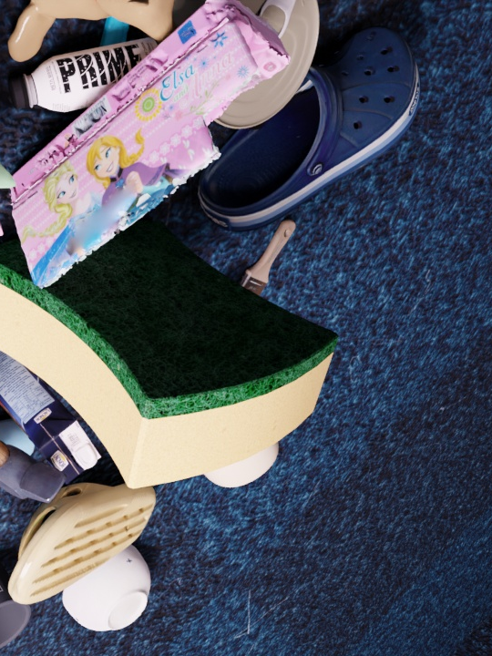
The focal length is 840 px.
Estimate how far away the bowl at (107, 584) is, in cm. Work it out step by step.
Opposite edges: (71, 616), (147, 566)
Real span: about 11.3 cm
Span in pixels = sqrt((147 - 71)^2 + (616 - 566)^2) = 91 px
Distance = focal length * real span / span in pixels = 840 * 11.3 / 91 = 104.3 cm
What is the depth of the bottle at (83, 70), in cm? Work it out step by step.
Opposite edges: (10, 81), (154, 47)
Real span: about 11.1 cm
Span in pixels = sqrt((154 - 10)^2 + (81 - 47)^2) = 148 px
Distance = focal length * real span / span in pixels = 840 * 11.1 / 148 = 63.0 cm
